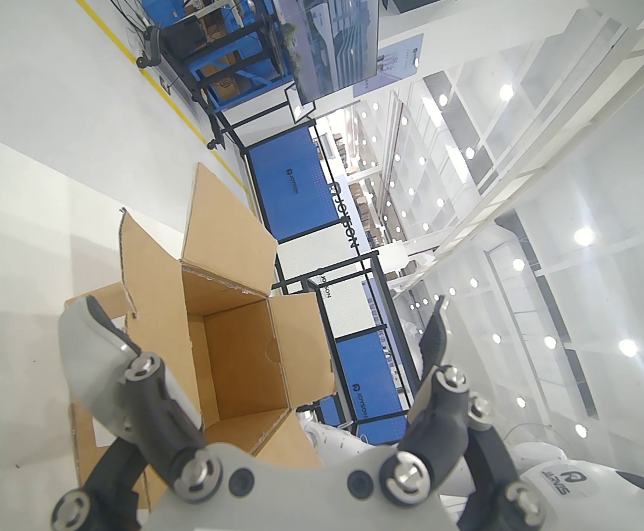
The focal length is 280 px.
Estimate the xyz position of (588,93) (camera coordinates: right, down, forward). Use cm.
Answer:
(318.3, -206.0, 336.1)

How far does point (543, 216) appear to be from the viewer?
4.571 meters

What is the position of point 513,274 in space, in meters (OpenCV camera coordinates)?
(3.354, 0.158, 5.004)

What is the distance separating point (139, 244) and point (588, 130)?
542.8 centimetres

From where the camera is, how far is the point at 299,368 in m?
0.506

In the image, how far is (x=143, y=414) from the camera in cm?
6.7

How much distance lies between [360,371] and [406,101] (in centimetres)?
471.4

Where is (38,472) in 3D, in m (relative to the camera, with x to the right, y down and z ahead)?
(-0.270, 0.196, 0.209)

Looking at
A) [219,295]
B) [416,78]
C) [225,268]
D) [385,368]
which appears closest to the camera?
[225,268]

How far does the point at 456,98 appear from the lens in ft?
15.618

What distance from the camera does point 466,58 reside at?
12.229 ft

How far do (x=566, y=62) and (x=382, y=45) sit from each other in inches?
97.24

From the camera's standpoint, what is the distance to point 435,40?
3378 millimetres

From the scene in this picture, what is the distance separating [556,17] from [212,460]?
527.5 centimetres

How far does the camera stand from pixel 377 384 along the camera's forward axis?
3196 millimetres

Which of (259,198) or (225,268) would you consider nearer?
(225,268)

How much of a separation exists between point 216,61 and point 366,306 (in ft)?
9.759

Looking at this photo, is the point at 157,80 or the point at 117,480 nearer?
the point at 117,480

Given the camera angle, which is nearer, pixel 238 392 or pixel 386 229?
pixel 238 392

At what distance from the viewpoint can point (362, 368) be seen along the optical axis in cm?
325.7

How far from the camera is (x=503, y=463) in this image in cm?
7.4

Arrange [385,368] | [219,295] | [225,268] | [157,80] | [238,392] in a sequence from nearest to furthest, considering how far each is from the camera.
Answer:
[225,268] < [219,295] < [238,392] < [157,80] < [385,368]

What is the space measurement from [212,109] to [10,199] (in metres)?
3.155
